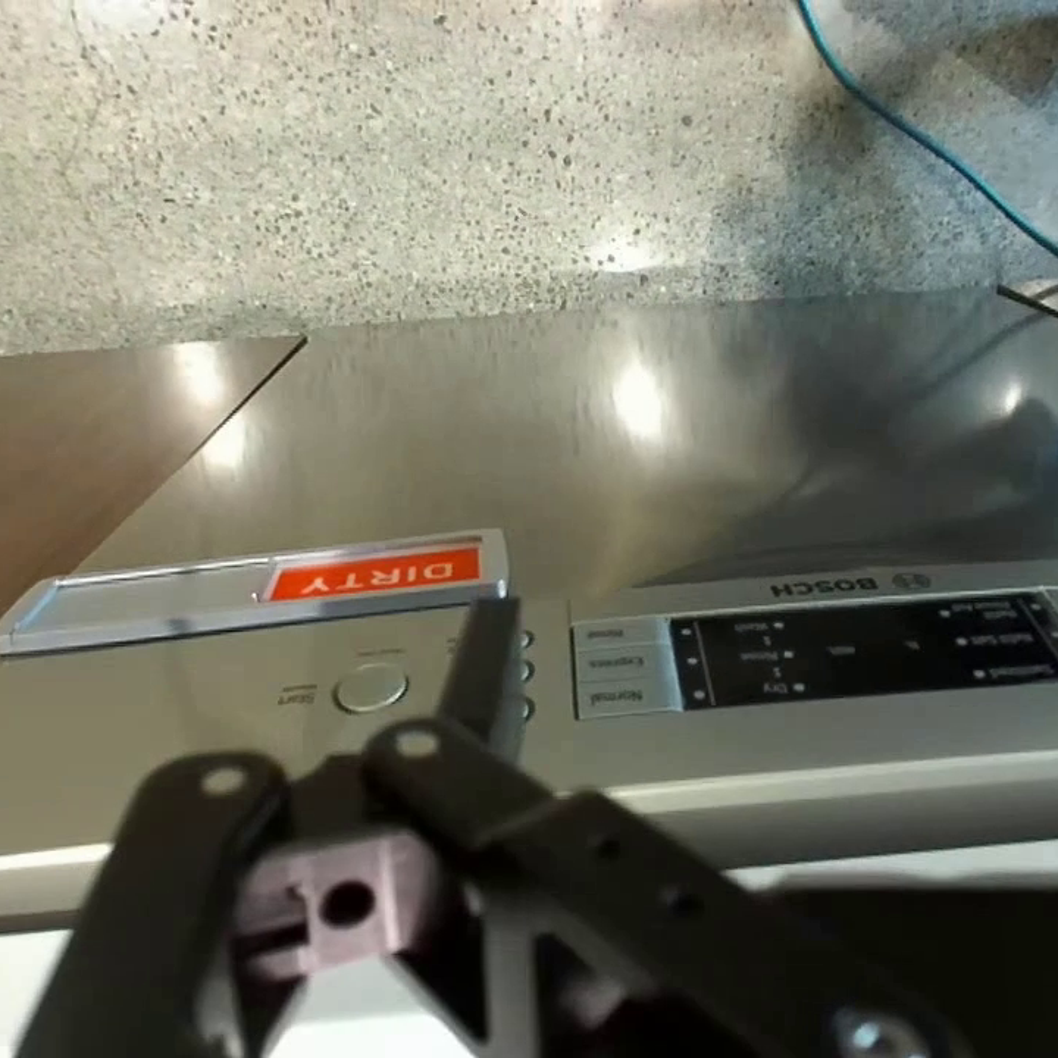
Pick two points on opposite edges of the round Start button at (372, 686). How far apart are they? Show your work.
Real size ≈ 2.2 cm
Edge pixels: (334, 701), (406, 674)
Size in pixels = √((406 − 334)² + (701 − 674)²) = 77 px
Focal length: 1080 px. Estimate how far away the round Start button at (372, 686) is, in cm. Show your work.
Distance from the camera = focal length × real size / size in pixels = 1080 × 2.2 / 77 = 30.9 cm
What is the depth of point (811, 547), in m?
0.419
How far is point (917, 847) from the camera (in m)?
0.286
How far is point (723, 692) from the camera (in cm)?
30.6
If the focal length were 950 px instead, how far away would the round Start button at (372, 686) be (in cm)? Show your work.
Distance from the camera = focal length × real size / size in pixels = 950 × 2.2 / 77 = 27.1 cm
